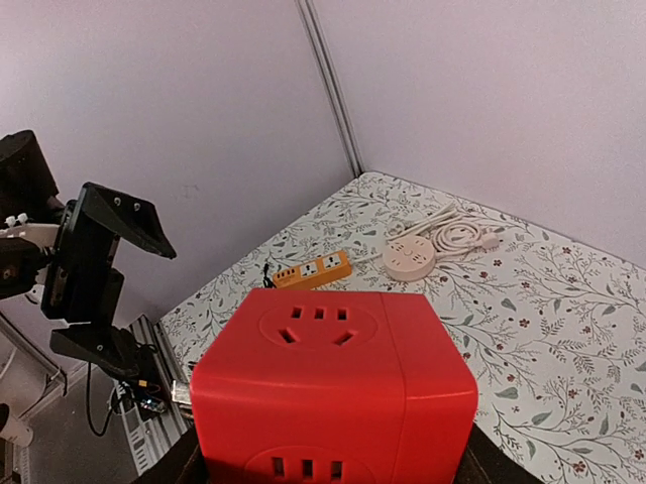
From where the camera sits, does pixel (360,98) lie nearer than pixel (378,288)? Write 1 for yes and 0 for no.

0

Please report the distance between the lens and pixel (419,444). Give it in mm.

Approx. 61 millimetres

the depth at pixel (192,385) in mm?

Approx. 61 millimetres

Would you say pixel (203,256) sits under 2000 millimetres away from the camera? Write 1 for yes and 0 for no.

1

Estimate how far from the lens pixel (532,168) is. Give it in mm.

Approx. 554 millimetres

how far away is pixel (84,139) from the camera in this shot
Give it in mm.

Approx. 575 millimetres

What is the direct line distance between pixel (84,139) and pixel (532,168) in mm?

Approx. 891 millimetres

